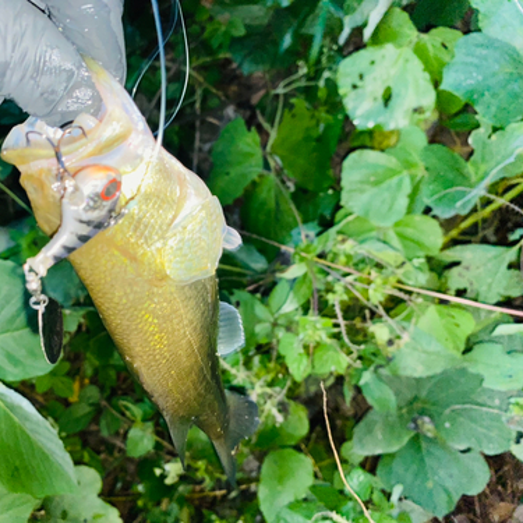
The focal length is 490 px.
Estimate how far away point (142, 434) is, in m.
0.404
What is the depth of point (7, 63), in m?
0.164
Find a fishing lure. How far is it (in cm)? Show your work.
Pixel: (73, 235)
Endpoints: (48, 360), (84, 131)
Span in pixels = √((84 - 48)² + (360 - 131)²) = 232 px
True span ≈ 7.8 cm
Distance from the camera = focal length · true span / span in pixels = 490 · 7.8 / 232 = 16.5 cm
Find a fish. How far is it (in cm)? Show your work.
Pixel: (152, 267)
Endpoints: (85, 57), (232, 484)
Span in pixels = √((232 - 85)² + (484 - 57)²) = 452 px
True span ≈ 18.4 cm
Distance from the camera = focal length · true span / span in pixels = 490 · 18.4 / 452 = 19.9 cm
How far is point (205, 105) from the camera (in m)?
0.415
